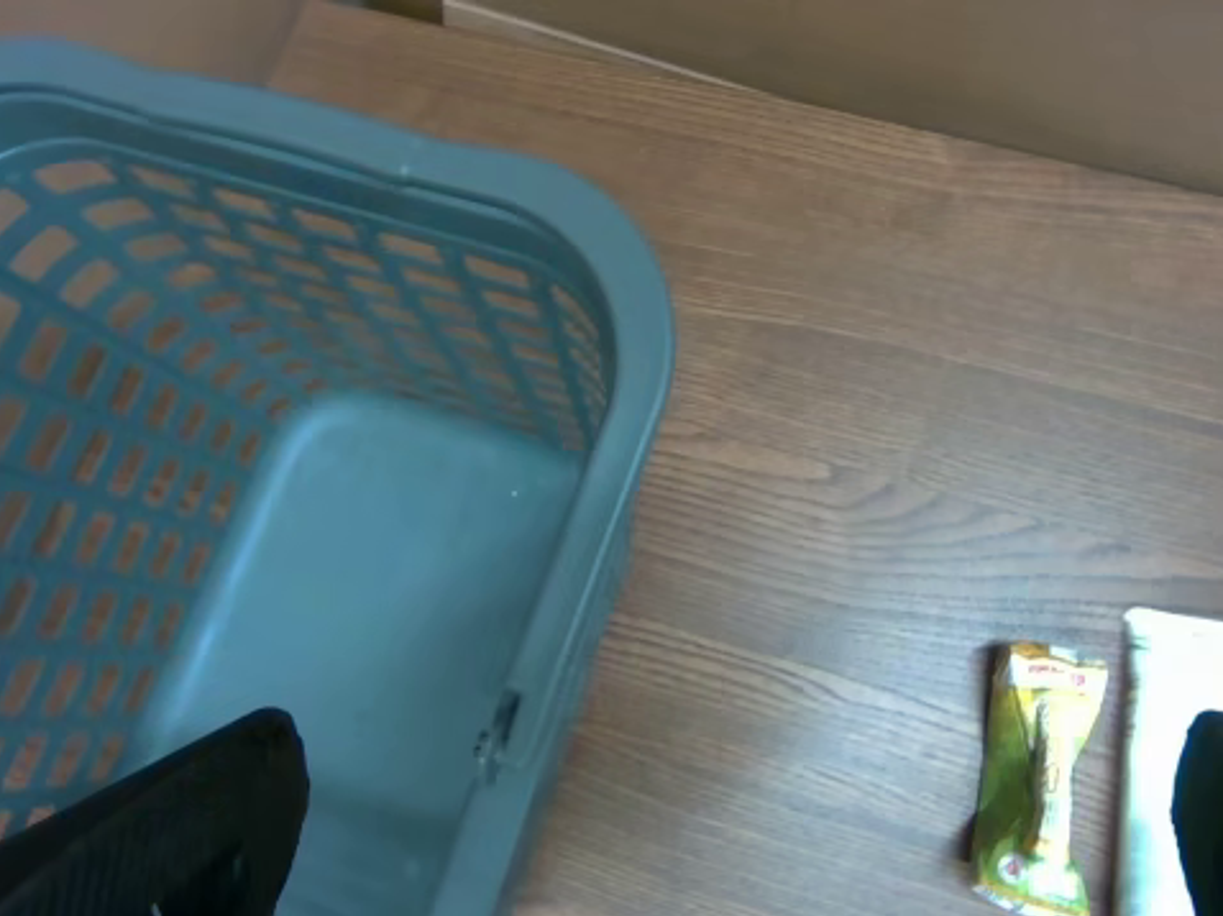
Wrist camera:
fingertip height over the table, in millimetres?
The tips are 406 mm up.
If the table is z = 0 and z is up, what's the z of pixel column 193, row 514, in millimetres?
It's 64 mm up.
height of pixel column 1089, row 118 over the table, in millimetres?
It's 30 mm up.
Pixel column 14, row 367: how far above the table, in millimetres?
Its height is 198 mm.
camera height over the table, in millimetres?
It's 507 mm up.
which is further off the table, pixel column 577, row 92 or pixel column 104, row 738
It's pixel column 104, row 738.
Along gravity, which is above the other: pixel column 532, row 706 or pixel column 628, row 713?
Pixel column 532, row 706 is higher.
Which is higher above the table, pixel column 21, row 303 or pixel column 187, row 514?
It's pixel column 21, row 303.
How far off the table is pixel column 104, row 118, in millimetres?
It's 271 mm up.
